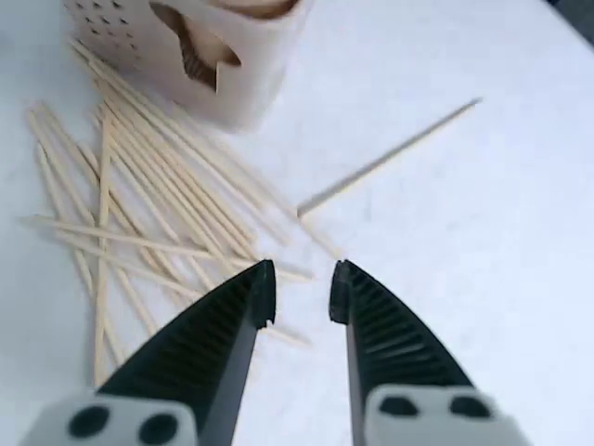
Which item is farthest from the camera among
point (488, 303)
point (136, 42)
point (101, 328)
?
point (488, 303)

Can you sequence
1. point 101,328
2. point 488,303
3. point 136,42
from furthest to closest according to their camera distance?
point 488,303 → point 101,328 → point 136,42

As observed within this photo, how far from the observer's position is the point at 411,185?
329mm

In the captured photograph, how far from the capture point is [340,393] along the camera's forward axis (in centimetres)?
30.5

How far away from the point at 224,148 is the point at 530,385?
302 millimetres

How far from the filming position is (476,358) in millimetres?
327

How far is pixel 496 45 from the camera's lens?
359 millimetres

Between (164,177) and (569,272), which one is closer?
(164,177)

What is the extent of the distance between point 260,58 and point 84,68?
0.17 metres

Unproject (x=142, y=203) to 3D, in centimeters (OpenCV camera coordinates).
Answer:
(-11.3, -1.4, 28.9)

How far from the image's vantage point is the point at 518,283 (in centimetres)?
33.9

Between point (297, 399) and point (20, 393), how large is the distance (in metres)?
0.18

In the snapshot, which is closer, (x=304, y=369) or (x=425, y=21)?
(x=304, y=369)

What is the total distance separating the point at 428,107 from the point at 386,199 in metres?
0.09

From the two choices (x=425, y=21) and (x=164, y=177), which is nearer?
(x=164, y=177)

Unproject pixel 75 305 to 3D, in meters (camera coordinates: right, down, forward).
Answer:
(-0.152, 0.054, 0.277)

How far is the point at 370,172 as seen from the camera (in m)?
0.32

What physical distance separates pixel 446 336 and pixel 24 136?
0.33 metres

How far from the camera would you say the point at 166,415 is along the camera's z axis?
7.4 cm

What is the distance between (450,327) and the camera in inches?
12.81

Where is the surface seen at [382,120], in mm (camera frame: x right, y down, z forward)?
(61, -81, 331)

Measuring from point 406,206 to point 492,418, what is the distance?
0.857 ft

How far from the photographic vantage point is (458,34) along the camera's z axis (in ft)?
1.16
